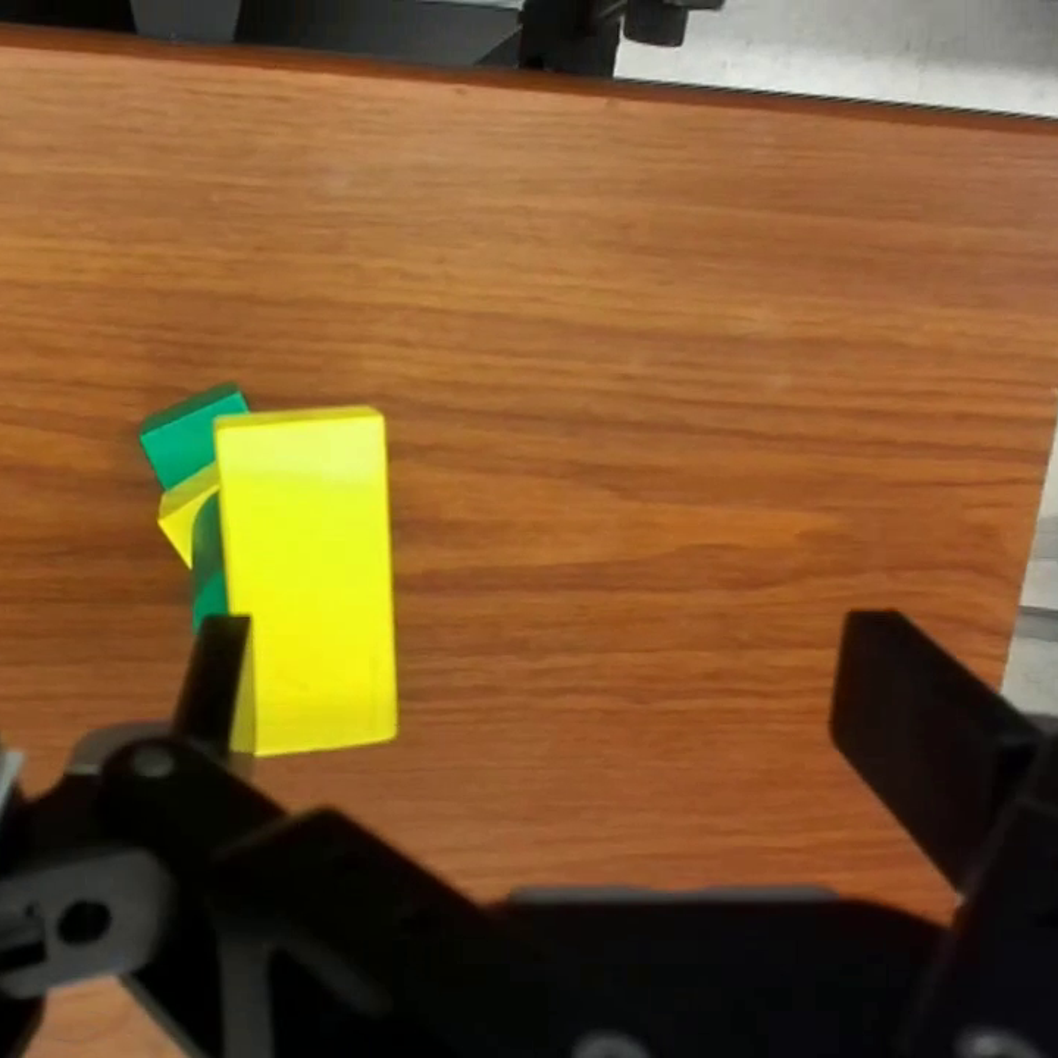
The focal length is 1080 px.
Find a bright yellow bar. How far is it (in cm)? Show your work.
Pixel: (300, 457)
Edges: (298, 412), (318, 749)
Apparent size = sqrt((318 - 298)^2 + (749 - 412)^2) = 338 px
Real size ≈ 5.6 cm
Depth = focal length * real size / apparent size = 1080 * 5.6 / 338 = 17.9 cm
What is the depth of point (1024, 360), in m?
0.33
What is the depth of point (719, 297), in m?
0.32
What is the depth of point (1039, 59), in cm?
106.2
